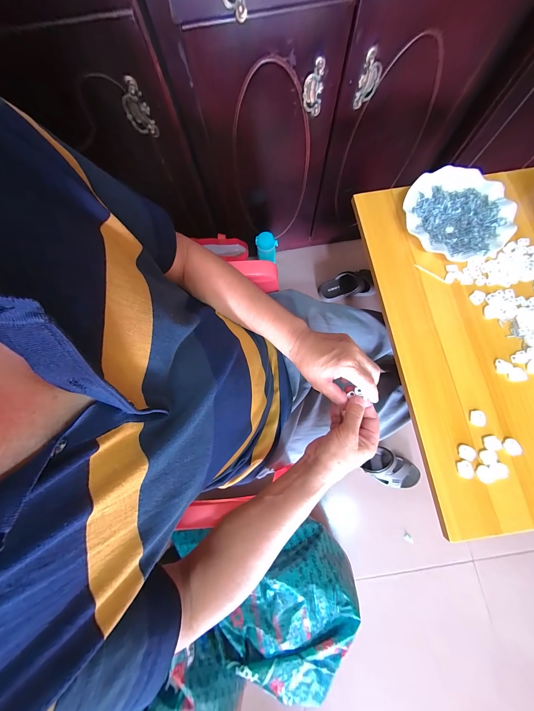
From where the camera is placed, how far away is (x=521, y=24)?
1.448ft

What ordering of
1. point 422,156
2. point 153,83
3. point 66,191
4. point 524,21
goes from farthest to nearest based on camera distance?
1. point 422,156
2. point 524,21
3. point 153,83
4. point 66,191

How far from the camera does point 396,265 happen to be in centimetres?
44.7

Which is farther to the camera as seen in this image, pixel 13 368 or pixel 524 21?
pixel 524 21

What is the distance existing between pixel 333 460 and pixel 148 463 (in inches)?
8.56

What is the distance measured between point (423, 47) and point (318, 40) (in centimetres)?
21.0

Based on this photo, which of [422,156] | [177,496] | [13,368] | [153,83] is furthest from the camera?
[422,156]

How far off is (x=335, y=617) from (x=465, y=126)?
118.5 cm

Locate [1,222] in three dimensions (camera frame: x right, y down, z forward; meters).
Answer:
(-0.151, -0.075, 0.135)

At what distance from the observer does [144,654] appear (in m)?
0.212

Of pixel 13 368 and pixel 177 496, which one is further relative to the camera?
pixel 177 496

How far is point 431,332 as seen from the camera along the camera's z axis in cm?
42.3

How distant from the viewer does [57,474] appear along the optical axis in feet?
0.474

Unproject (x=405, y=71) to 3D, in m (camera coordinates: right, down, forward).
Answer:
(0.280, -0.572, 0.479)

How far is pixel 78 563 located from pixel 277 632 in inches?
22.37

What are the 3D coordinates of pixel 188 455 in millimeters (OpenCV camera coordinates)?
(-83, 107, 253)

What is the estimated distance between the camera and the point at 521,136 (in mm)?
601

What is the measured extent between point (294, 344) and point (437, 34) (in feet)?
2.108

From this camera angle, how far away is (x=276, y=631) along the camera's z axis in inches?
19.48

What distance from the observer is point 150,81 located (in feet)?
1.291

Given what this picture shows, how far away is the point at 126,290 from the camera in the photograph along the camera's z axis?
195mm

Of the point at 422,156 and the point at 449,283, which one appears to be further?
the point at 422,156

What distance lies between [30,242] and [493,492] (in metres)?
0.571
